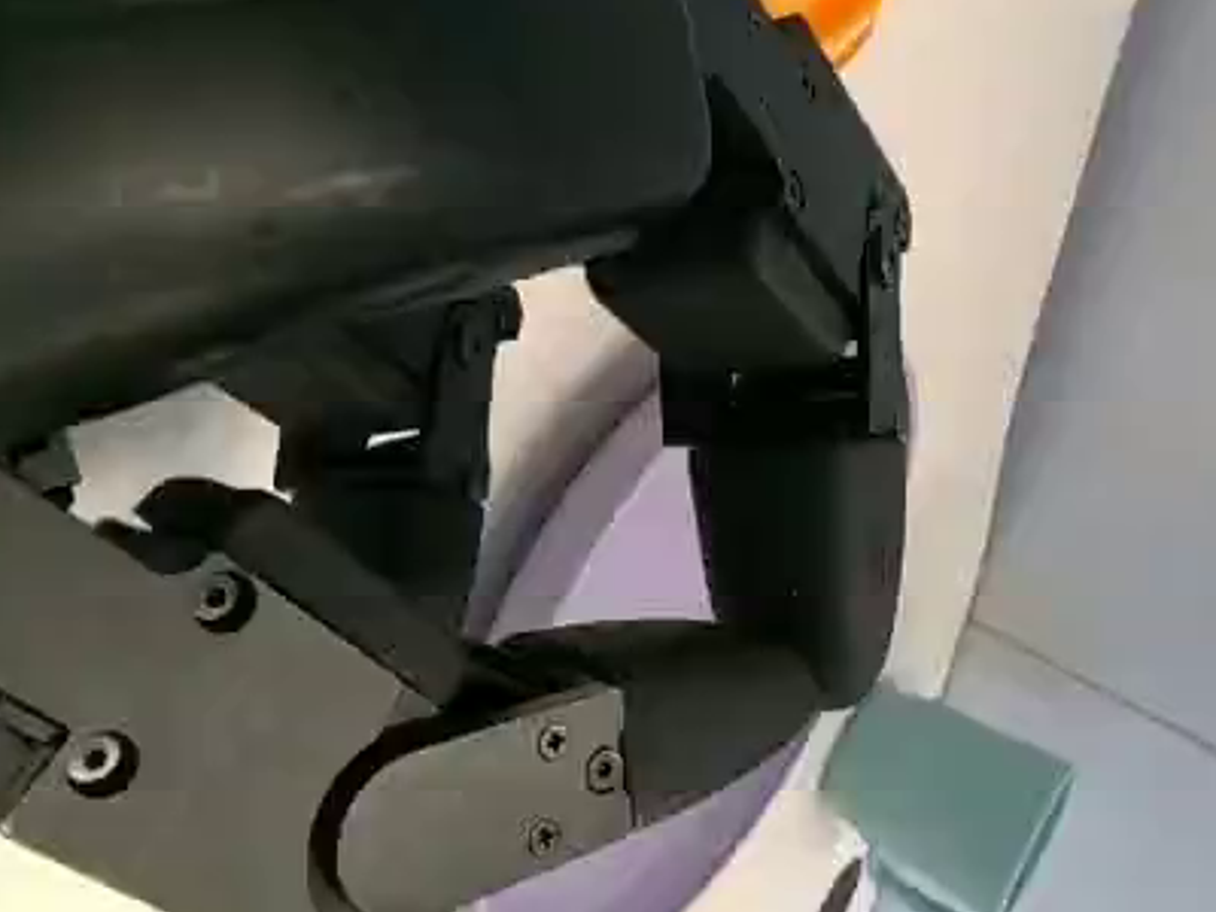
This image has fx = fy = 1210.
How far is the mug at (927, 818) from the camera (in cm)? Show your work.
True span ≈ 7.9 cm
Edges: (894, 886), (976, 723)
Span in the image = sqrt((976 - 894)^2 + (886 - 723)^2) = 182 px
Depth = focal length * true span / span in the image = 1210 * 7.9 / 182 = 52.5 cm
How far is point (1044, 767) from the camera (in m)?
0.477
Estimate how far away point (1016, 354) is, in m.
0.530
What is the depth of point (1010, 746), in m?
0.488
